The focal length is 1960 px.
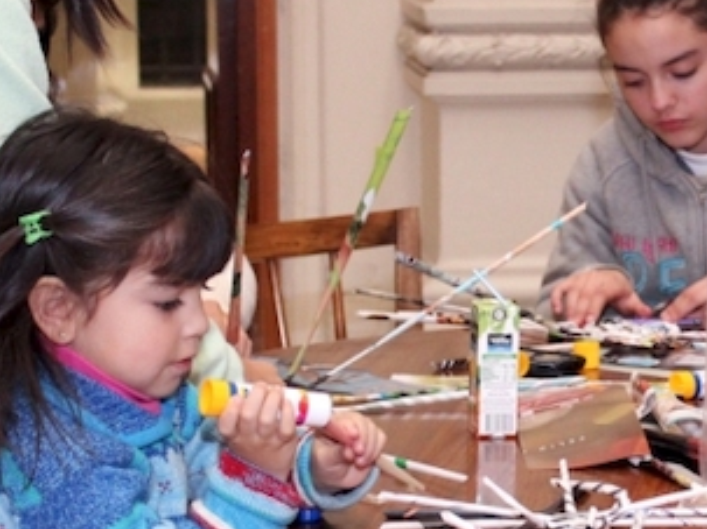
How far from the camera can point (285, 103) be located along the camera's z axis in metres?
4.75

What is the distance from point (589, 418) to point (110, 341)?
21.7 inches

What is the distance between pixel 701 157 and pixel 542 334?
478mm

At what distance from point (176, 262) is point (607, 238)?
1.26 m

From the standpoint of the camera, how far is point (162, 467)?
1814 millimetres

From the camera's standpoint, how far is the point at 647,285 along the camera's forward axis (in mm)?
2867

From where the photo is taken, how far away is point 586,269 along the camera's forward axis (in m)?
2.69

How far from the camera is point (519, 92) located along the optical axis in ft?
14.6

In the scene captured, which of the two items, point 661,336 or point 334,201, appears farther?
point 334,201

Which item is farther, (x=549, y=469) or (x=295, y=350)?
(x=295, y=350)

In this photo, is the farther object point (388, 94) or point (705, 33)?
point (388, 94)

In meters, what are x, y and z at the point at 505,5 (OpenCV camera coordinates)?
(0.34, -0.58, 4.40)

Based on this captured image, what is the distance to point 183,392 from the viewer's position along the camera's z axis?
189 cm

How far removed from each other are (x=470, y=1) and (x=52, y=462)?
2862 millimetres

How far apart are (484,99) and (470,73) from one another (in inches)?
2.6

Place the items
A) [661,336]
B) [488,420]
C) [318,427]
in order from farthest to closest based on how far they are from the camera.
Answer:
[661,336] > [488,420] > [318,427]

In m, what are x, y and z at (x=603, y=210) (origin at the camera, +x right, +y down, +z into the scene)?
(0.37, -0.08, 2.91)

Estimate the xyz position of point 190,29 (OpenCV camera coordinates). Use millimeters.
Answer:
(-517, -745, 6196)

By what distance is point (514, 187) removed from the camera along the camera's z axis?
449 cm

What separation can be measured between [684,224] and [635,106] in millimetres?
190

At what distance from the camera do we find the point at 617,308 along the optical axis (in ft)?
8.67

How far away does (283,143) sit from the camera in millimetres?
4763

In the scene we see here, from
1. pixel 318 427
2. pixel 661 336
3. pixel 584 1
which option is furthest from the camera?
pixel 584 1
